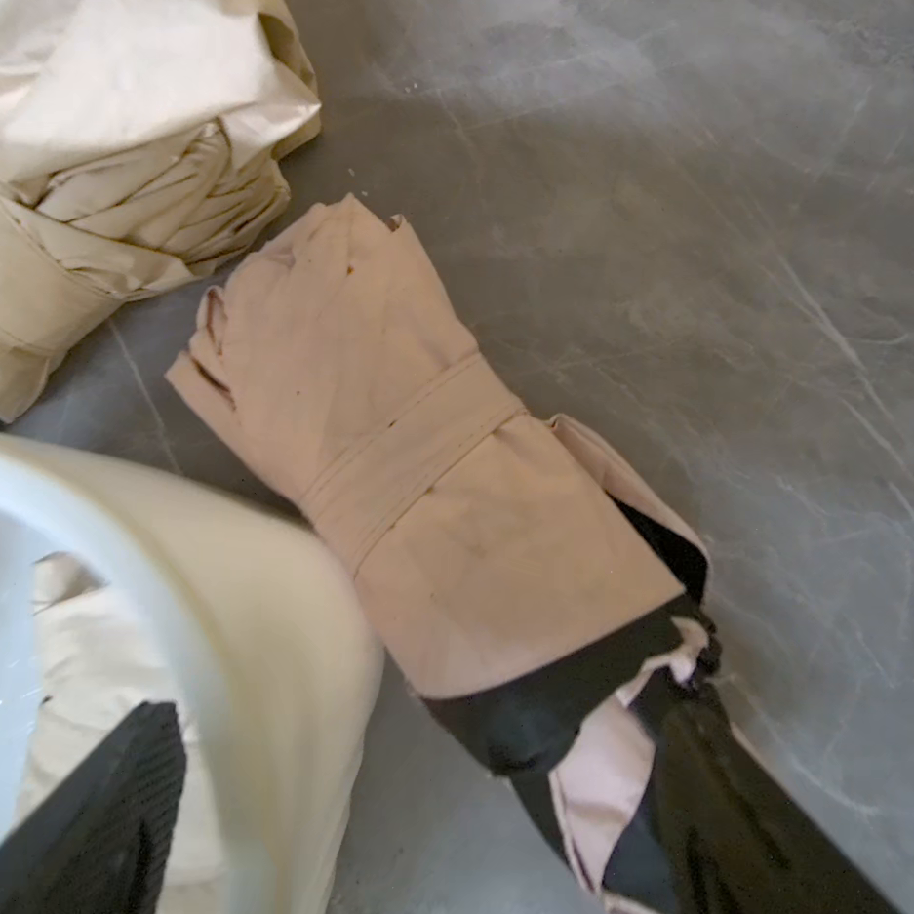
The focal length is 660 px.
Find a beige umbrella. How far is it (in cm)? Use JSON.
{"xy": [513, 547], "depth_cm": 15.1}
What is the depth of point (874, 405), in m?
0.198
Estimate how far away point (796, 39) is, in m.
0.219
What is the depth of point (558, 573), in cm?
14.9
